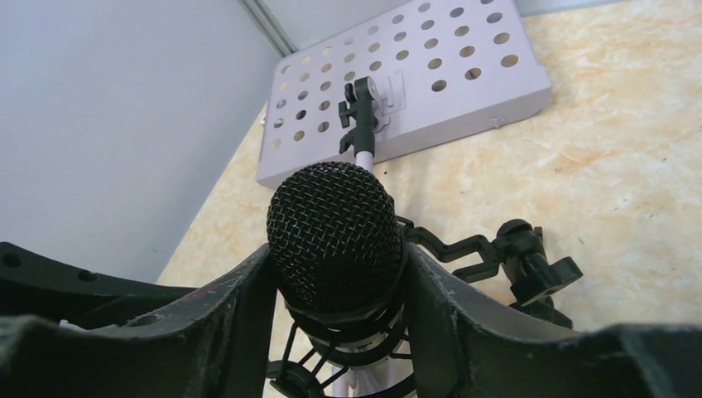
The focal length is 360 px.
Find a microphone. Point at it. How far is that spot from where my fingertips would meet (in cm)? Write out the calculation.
Where the fingertips would meet: pixel (341, 251), depth ≈ 14.9 cm
Microphone: pixel (337, 256), depth ≈ 11.3 cm
Ahead = object depth − fingertip depth = 11.3 − 14.9 = -3.6 cm
Right of the fingertips ≈ 0.0 cm
Down from the fingertips ≈ -0.3 cm
Total distance = √(ahead² + right² + down²) = √((-3.6)² + 0.0² + (-0.3)²) = 3.6 cm
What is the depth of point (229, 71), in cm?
72.7
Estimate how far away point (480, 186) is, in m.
0.408
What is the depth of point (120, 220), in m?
0.596
